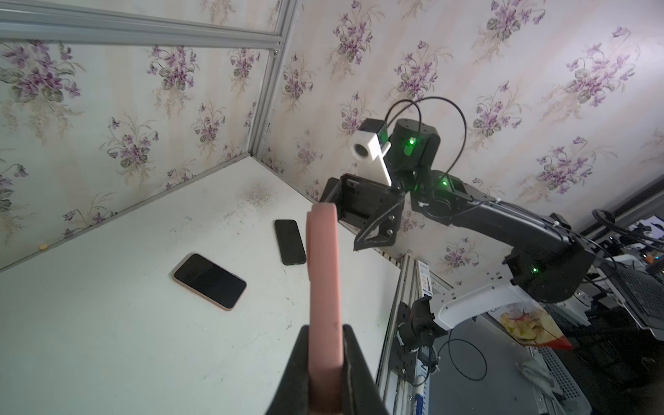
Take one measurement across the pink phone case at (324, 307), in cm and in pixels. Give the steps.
Real size ≈ 1.0 cm
Edges: (310, 308), (340, 307)
Size in pixels = √((340 − 310)² + (308 − 307)²) = 30 px
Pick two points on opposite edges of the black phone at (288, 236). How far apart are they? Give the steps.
Real size ≈ 14.6 cm
Edges: (285, 219), (295, 264)
Size in pixels = √((295 − 285)² + (264 − 219)²) = 46 px
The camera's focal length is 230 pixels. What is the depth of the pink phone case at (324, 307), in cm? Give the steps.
Depth = focal length × real size / size in pixels = 230 × 1.0 / 30 = 7.7 cm
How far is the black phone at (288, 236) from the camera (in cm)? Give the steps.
Depth = focal length × real size / size in pixels = 230 × 14.6 / 46 = 73.0 cm
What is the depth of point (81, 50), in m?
0.39
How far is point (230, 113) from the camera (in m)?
0.78
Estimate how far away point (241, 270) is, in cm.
59.2
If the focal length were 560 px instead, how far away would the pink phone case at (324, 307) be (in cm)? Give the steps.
Depth = focal length × real size / size in pixels = 560 × 1.0 / 30 = 18.7 cm
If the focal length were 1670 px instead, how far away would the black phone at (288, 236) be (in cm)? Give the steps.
Depth = focal length × real size / size in pixels = 1670 × 14.6 / 46 = 530.0 cm
